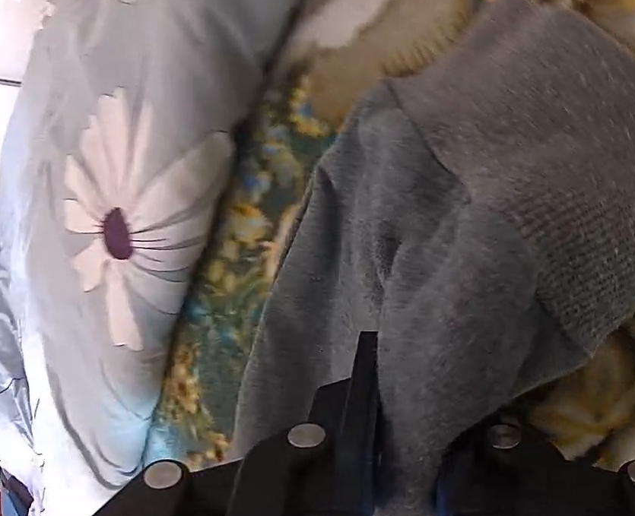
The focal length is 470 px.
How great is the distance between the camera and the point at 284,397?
0.498 ft

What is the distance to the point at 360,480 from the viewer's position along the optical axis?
7.6 cm

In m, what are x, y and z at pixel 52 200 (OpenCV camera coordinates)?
(-0.279, -0.053, 0.428)

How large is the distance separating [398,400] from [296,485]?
2.8 centimetres

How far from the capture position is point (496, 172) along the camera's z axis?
10.0 cm

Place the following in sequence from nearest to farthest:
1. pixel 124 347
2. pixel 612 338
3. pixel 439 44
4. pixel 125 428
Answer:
pixel 612 338
pixel 439 44
pixel 124 347
pixel 125 428

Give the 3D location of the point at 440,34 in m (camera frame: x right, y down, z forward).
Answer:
(0.048, -0.091, 0.170)

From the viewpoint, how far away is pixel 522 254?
89mm

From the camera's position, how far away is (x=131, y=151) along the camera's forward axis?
268 millimetres

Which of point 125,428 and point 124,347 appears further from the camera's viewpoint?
point 125,428

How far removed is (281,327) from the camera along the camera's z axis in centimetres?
15.5

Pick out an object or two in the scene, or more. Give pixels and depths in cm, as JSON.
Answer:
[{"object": "grey garment", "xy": [541, 174], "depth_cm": 9.4}]

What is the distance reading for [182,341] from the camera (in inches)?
13.31

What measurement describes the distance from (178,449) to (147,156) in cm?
24.6

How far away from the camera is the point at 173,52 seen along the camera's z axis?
242 mm

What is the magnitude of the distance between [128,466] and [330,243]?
0.43 m

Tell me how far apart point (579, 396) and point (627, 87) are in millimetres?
98

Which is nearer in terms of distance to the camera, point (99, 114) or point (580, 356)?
point (580, 356)
